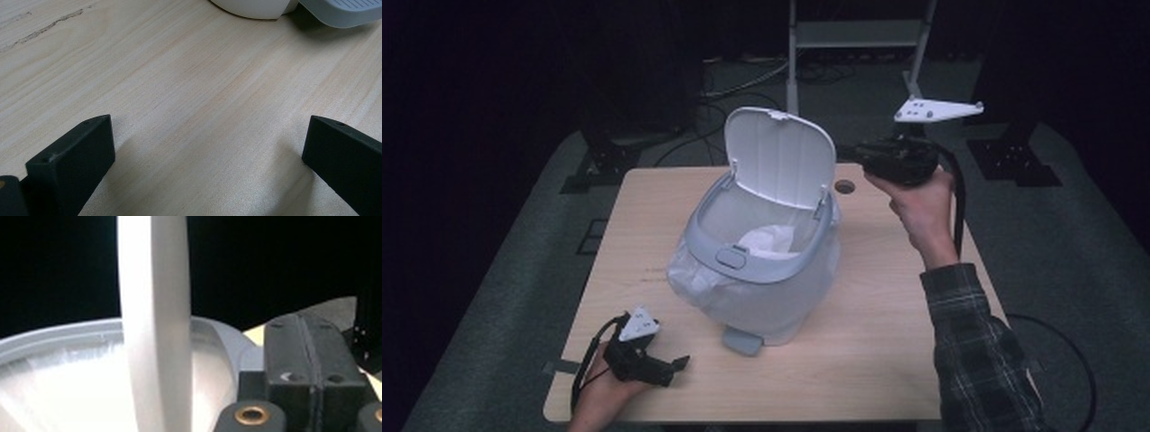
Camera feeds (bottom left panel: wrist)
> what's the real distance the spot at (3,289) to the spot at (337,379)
116.1 cm
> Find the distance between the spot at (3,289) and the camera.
112.5 cm
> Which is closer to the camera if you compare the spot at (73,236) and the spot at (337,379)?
the spot at (337,379)
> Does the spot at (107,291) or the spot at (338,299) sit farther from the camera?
the spot at (338,299)
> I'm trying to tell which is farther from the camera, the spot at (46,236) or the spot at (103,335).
the spot at (46,236)
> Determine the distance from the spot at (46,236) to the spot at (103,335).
91.0 cm
